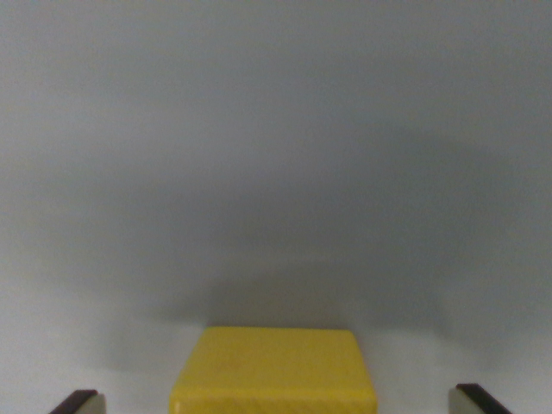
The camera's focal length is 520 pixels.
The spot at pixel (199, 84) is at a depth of 0.143 meters.
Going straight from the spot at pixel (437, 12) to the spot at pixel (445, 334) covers 0.087 meters.
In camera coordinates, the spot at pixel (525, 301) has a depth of 0.147 meters.
